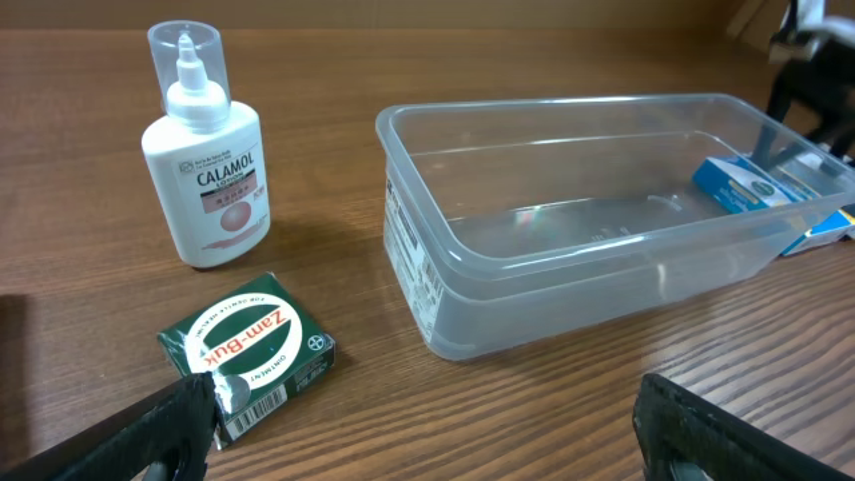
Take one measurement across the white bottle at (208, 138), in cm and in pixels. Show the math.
True span ≈ 5.9 cm
Edge pixels: (144, 158), (259, 123)
Span in pixels = √((259 - 144)² + (158 - 123)²) = 120 px
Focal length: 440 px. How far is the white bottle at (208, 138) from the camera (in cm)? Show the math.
Distance = focal length · true span / span in pixels = 440 · 5.9 / 120 = 21.6 cm
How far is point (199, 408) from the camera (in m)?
0.09
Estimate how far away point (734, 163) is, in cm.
35.6
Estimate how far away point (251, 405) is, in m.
0.20
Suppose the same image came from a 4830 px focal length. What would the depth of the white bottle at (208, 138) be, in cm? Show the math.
Distance = focal length · true span / span in pixels = 4830 · 5.9 / 120 = 237.5 cm
